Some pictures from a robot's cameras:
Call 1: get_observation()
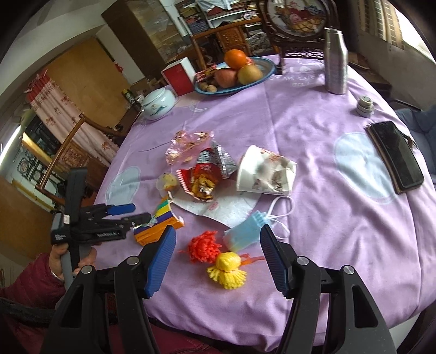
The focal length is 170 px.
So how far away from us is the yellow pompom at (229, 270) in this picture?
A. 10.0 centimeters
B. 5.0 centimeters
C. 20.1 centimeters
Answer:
C.
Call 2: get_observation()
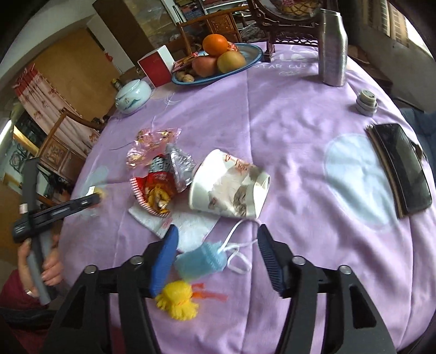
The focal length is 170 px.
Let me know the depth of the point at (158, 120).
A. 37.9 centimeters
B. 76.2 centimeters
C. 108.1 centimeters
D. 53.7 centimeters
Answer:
A.
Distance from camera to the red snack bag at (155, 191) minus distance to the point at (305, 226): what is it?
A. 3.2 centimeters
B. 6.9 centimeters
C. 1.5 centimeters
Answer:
B.
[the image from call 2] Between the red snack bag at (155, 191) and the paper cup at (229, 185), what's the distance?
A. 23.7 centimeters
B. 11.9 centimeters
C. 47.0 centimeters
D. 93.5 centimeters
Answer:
B.
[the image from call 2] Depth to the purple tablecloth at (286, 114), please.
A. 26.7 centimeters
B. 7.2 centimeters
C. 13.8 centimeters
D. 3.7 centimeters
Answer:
A.
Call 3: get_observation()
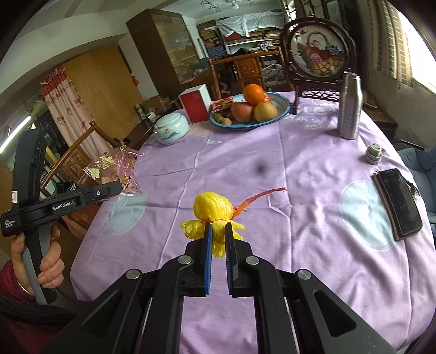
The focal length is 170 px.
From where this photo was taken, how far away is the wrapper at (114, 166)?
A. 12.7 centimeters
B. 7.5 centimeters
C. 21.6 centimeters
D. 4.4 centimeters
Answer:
C.
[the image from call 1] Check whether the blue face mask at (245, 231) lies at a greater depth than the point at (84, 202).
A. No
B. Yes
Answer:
A.
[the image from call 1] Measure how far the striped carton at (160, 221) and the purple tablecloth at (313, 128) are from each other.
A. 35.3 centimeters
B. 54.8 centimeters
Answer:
A.
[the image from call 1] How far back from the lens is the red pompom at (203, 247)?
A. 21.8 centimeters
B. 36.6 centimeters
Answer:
A.
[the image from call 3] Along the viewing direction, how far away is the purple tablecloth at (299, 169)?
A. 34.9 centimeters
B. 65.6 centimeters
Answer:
A.
